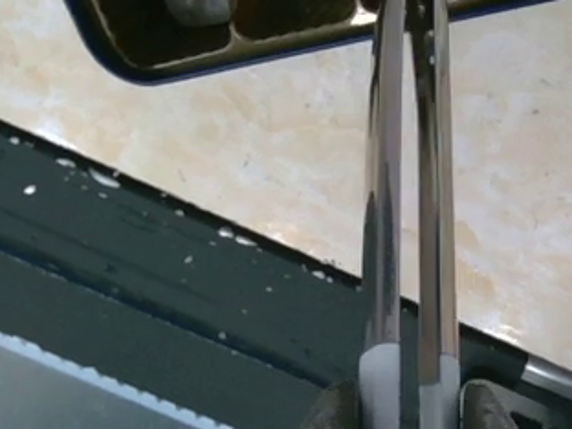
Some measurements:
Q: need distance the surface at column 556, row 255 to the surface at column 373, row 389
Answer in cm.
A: ~22.7 cm.
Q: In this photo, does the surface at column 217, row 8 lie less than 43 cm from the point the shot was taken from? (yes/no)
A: Yes.
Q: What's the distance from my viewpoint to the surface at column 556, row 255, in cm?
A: ~32.5 cm.
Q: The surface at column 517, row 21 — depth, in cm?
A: ~28.5 cm.
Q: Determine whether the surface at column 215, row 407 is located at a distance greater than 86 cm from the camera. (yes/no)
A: No.
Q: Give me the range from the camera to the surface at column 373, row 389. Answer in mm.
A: ~122 mm.
